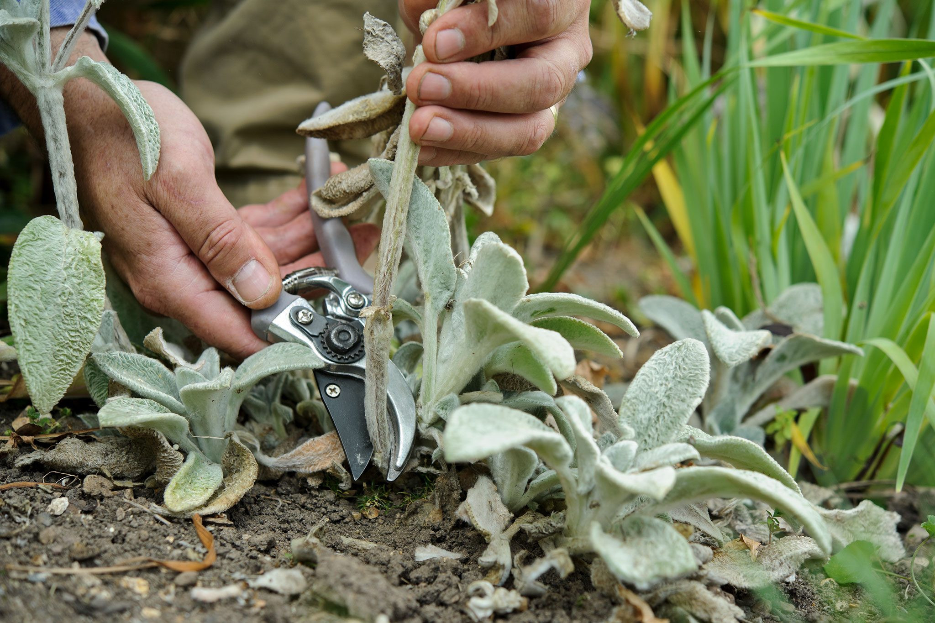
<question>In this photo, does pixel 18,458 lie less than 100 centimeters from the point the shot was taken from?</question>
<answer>yep</answer>
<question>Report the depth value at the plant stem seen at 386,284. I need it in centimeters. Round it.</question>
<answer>47 centimeters</answer>
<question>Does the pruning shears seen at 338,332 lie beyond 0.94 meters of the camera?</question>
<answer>nope</answer>
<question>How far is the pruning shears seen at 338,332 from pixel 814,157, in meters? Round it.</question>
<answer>0.38 meters</answer>
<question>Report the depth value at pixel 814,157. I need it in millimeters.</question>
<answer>715 millimeters</answer>
